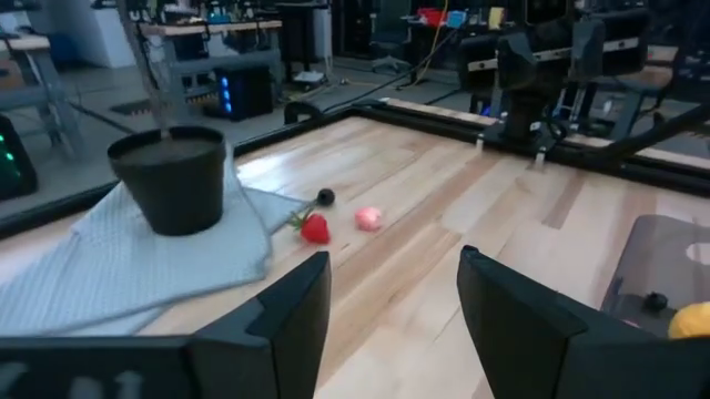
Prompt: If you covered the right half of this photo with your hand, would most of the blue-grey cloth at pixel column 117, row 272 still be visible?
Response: Yes.

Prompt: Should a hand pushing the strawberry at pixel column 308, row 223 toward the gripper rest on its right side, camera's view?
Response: No.

